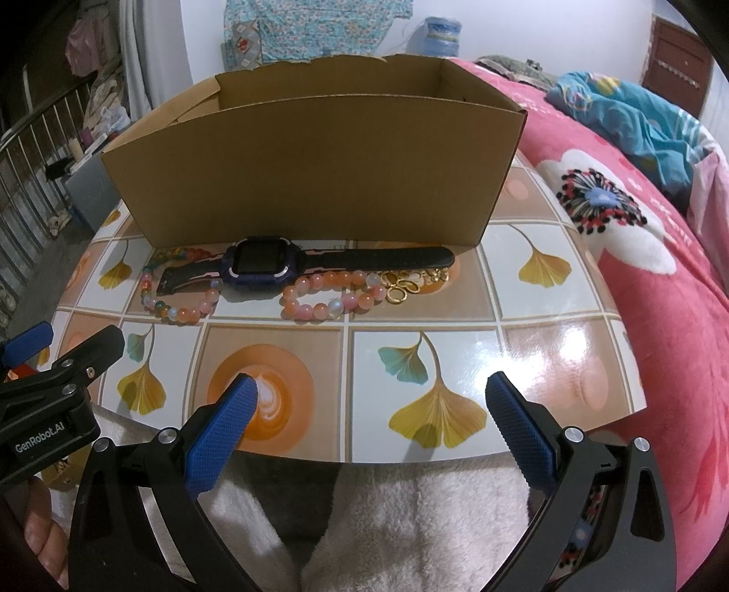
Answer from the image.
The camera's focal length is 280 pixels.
how far is the surface at [553, 305] from the white fleece cover located at [401, 524] in real life
In millimetres, please. No need to be exact. 173 millimeters
what depth is the surface at [331, 339] at
In millimetres, please. No need to be exact. 161 millimeters
distance camera the open cardboard box located at [319, 173]
In millimetres, please. No need to be exact. 154 millimeters
Is the camera closer to the white fleece cover located at [401, 524] than to the surface at [197, 207]? Yes
What is the depth value of the surface at [538, 341] (millimetres)? No need to be exact. 158 millimeters
If I'm looking through this camera, how far away is the surface at [553, 305] (millimetres)? No need to be exact. 171 millimeters
